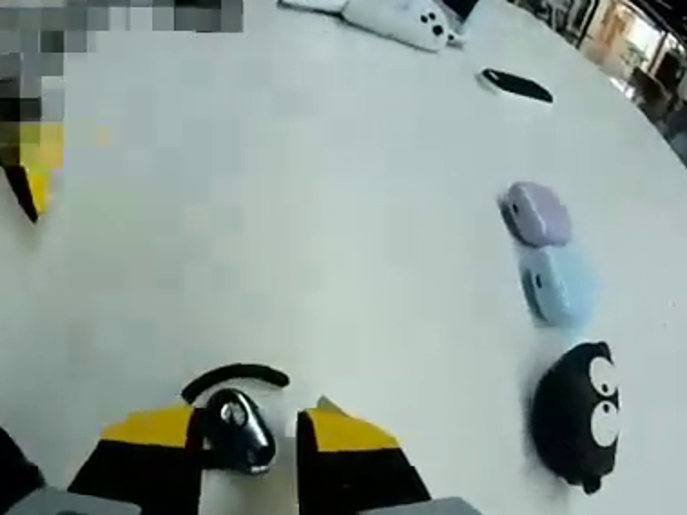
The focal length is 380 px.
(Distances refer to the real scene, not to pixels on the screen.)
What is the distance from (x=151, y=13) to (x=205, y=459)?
1.415ft

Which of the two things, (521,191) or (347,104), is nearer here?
(521,191)

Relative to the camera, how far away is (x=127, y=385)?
0.122 m

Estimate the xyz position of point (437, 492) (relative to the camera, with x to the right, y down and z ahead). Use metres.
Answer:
(0.043, 0.095, 0.132)

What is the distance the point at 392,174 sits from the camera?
238mm

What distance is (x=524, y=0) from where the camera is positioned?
395.3 centimetres

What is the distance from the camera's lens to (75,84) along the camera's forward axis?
0.711 ft

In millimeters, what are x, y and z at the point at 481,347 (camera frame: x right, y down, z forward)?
(70, 45, 180)

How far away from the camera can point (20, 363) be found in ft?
0.355

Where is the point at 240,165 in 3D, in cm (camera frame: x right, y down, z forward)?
(-5.8, -5.2, 20.6)

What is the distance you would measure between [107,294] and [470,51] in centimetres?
53.3

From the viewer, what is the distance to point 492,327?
7.43 inches

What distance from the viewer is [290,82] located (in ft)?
0.915

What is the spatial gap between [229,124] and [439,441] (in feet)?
0.705

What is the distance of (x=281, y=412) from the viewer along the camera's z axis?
0.136 meters

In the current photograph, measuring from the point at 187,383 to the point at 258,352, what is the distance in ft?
0.101

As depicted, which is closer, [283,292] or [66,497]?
[66,497]

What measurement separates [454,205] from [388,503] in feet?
0.644

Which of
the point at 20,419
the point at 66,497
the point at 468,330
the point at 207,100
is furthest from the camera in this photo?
the point at 207,100

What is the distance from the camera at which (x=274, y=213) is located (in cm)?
19.2

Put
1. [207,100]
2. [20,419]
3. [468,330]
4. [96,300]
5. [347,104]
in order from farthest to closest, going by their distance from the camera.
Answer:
1. [347,104]
2. [207,100]
3. [468,330]
4. [96,300]
5. [20,419]

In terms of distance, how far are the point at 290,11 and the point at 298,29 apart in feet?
0.215

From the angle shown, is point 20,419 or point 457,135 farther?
point 457,135
